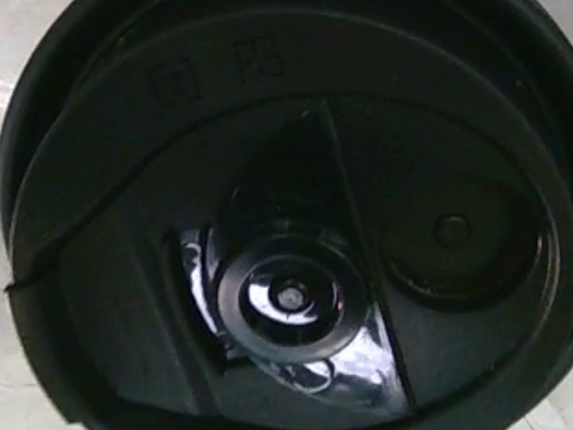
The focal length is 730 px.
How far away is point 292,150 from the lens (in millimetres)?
93

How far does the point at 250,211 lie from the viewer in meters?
0.096

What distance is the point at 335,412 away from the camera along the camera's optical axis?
109 mm

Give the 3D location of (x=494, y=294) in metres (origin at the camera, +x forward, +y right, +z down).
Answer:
(0.099, 0.028, 0.010)

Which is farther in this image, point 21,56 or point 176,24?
point 21,56

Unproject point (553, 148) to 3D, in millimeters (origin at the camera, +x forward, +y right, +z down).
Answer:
(94, 35, -9)

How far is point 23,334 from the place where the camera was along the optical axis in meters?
0.105

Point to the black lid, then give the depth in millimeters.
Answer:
(154, 120), 92 millimeters

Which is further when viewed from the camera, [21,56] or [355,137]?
[21,56]

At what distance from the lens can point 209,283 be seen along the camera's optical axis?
101 mm

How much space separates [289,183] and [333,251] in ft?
0.035

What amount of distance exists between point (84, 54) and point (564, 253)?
73 millimetres

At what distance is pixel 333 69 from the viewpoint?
88 millimetres

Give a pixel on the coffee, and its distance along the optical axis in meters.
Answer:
(311, 216), 0.096 meters

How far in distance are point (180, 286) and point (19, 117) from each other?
37mm

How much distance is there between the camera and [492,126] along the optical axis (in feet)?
0.292

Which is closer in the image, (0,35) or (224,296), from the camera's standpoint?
(224,296)

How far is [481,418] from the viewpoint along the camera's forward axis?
107mm
